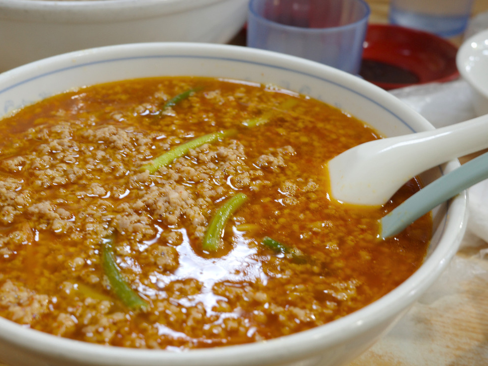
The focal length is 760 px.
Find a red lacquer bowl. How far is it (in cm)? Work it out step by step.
Position in the image: (406, 58)
Edge pixels: (362, 53), (455, 61)
Span in pixels = sqrt((455 - 362)^2 + (61 - 53)^2) = 93 px
Real span: about 5.8 cm
Depth = focal length * real span / span in pixels = 760 * 5.8 / 93 = 47.4 cm
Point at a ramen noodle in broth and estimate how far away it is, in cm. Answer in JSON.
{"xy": [165, 214], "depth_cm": 28.4}
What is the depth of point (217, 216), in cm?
28.2
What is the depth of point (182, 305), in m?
0.254
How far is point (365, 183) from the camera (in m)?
0.289
